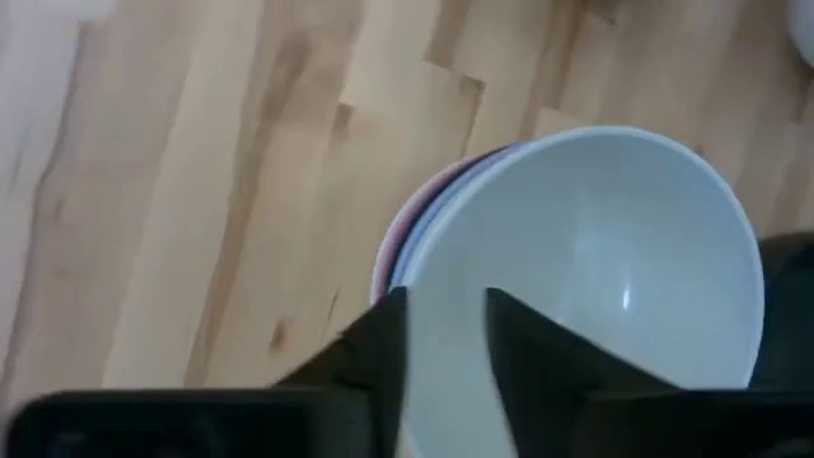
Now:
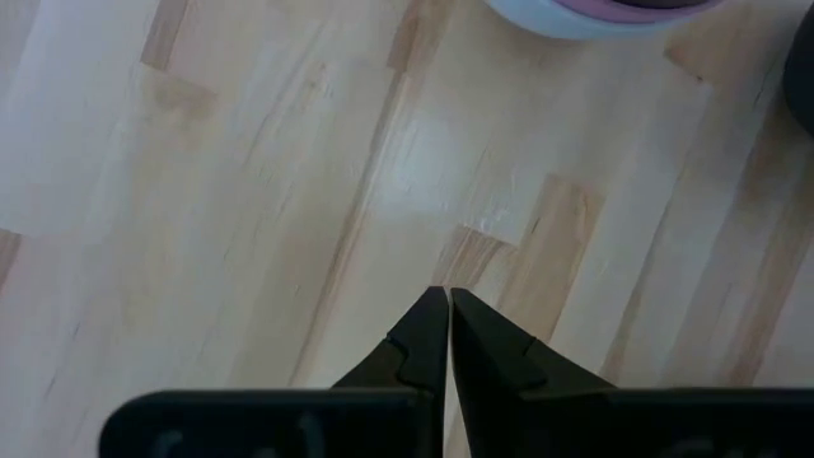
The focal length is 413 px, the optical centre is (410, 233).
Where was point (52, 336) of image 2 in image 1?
out of view
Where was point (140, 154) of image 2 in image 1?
out of view
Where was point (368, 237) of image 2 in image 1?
out of view
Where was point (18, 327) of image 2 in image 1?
out of view
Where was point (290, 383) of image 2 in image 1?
out of view
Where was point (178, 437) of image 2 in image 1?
on the gripper
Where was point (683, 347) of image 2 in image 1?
out of view
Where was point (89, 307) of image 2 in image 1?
out of view
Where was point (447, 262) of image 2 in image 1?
out of view
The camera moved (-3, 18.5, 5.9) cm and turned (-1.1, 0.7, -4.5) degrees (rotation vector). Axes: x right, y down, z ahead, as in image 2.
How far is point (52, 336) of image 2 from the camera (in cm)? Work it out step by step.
Match in image 1: out of view, so can't triangulate
Estimated depth ≈ 20.0 cm
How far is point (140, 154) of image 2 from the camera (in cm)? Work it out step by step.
Match in image 1: out of view, so can't triangulate
Estimated depth ≈ 19.9 cm
